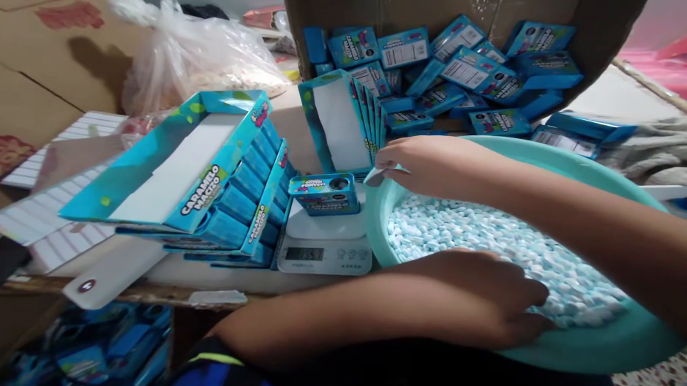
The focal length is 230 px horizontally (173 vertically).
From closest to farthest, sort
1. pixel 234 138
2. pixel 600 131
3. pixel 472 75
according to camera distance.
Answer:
pixel 234 138 < pixel 600 131 < pixel 472 75

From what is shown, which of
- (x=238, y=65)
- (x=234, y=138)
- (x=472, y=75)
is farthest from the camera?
(x=238, y=65)

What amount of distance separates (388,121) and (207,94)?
0.31 m

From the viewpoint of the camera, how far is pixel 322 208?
335 millimetres

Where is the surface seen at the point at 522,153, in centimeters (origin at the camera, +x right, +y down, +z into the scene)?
(24.6, -7.2, 30.8)

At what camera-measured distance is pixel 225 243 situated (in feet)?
0.79

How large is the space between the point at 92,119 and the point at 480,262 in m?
0.82

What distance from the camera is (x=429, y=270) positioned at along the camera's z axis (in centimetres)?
20.9

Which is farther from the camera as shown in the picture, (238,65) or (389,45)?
(238,65)

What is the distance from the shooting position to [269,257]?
1.113 feet

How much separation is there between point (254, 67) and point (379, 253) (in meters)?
0.67

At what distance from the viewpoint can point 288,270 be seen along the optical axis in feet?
1.14

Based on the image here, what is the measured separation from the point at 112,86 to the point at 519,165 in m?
0.90

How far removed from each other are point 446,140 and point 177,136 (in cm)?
29.1

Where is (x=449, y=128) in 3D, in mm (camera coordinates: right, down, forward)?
(224, -178, 464)

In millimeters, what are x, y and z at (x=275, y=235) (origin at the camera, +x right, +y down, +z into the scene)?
(-98, 78, 356)

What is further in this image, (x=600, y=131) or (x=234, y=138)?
(x=600, y=131)

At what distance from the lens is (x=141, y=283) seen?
380 mm

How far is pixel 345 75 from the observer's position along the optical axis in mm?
322

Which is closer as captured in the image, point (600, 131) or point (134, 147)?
point (134, 147)

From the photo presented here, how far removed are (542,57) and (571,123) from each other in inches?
6.79

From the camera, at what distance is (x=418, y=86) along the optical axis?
1.415 ft

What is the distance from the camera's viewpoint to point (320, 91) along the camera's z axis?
37.5cm
